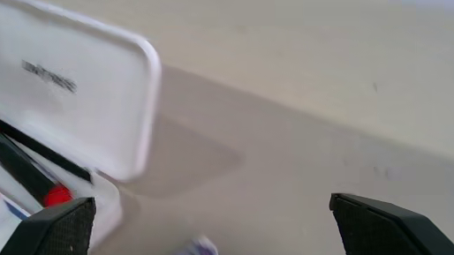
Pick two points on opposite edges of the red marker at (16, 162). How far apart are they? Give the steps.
Physical size ≈ 1.7 cm
Opposite edges: (8, 172), (25, 153)
Size in the image = √((25 − 8)² + (172 − 153)²) = 25 px
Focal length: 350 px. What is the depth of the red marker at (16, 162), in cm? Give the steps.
Distance = focal length × physical size / size in the image = 350 × 1.7 / 25 = 23.8 cm
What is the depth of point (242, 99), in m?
0.33
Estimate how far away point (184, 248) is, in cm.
20.7
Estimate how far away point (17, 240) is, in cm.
7.0
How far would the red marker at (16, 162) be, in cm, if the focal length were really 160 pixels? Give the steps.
Distance = focal length × physical size / size in the image = 160 × 1.7 / 25 = 10.9 cm
